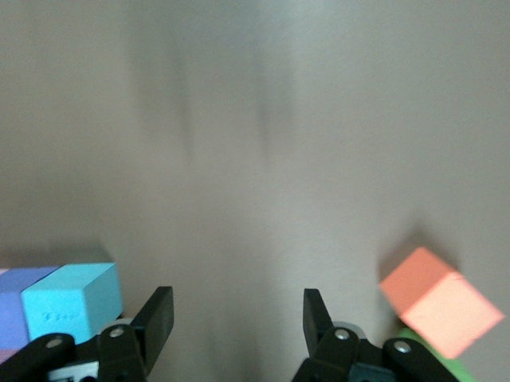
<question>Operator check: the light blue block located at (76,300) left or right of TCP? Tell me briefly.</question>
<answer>It's left for the light blue block located at (76,300).</answer>
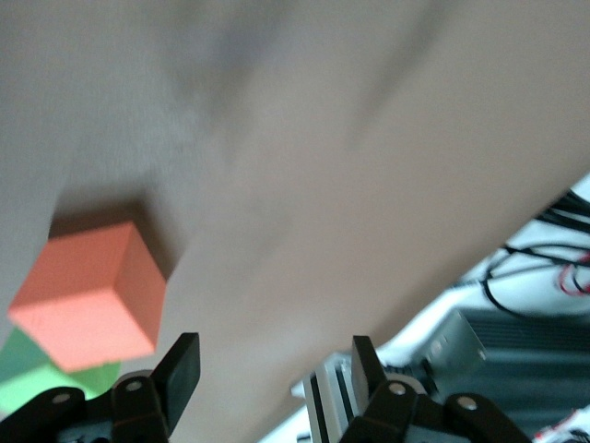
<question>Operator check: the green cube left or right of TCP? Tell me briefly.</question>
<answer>It's left for the green cube.</answer>
